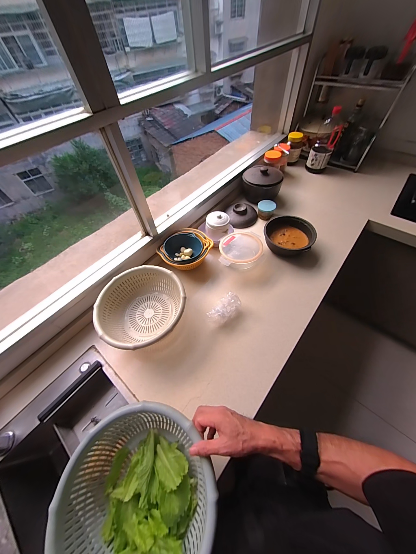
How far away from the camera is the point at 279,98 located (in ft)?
3.79

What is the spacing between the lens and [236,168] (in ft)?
3.31

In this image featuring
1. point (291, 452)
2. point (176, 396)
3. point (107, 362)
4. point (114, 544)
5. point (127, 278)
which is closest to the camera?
point (291, 452)

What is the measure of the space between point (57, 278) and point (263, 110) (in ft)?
5.05

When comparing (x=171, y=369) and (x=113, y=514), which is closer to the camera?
(x=113, y=514)

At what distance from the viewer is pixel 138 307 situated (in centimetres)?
70.3

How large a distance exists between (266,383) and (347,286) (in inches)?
50.47

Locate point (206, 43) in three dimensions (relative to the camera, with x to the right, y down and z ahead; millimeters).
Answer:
(-4, -653, 536)

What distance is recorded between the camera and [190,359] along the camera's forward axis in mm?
595

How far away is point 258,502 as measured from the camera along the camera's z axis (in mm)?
379

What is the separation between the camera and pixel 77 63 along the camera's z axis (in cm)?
36.0

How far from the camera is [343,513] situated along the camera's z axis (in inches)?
11.38

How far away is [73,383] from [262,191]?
106.0cm

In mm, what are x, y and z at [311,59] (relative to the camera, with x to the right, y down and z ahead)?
(552, -1159, 1021)

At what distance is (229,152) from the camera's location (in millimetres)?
1200

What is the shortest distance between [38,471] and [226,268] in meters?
0.91

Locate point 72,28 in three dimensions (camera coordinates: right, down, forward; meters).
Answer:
(-0.236, -0.432, 0.334)

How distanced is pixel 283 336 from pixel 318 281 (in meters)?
0.27

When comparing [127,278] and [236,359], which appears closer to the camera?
[236,359]

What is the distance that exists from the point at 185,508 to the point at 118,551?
14.2 cm

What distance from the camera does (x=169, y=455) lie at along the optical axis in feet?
1.34

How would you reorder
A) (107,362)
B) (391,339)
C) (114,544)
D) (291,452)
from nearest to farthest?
(291,452) → (114,544) → (107,362) → (391,339)

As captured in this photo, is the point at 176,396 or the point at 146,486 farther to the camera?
the point at 176,396
